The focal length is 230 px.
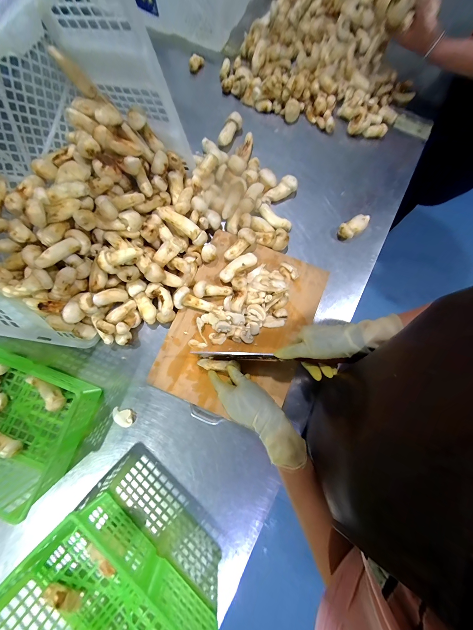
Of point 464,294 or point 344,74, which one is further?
point 344,74

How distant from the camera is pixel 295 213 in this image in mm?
575

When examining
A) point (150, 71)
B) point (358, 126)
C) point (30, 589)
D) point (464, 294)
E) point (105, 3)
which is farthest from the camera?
point (358, 126)

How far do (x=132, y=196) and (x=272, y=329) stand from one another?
0.383m

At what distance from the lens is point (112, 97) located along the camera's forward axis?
0.448m

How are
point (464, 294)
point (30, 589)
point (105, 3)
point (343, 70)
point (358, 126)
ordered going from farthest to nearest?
point (343, 70) > point (358, 126) > point (30, 589) > point (105, 3) > point (464, 294)

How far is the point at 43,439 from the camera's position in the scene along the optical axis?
1.549 feet

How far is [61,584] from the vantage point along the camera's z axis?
0.418 metres

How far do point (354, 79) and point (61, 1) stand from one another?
2.261 ft

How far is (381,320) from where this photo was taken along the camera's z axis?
34.7 cm

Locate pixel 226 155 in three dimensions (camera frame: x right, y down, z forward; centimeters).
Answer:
(-2.4, -39.0, 56.9)

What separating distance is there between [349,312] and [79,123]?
2.130 feet

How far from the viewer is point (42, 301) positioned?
1.350ft

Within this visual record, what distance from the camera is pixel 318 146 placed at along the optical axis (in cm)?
63.9

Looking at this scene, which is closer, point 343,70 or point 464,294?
point 464,294

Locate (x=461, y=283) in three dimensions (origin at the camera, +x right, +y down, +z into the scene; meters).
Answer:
(1.347, -0.190, 1.394)

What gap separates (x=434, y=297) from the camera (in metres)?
1.365

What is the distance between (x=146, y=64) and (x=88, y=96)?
14.2cm

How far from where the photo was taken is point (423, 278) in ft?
4.466

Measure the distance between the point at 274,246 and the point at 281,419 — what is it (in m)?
0.362

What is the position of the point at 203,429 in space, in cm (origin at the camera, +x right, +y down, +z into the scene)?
(-6.8, 23.4, 47.8)

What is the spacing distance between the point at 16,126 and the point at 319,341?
598 mm
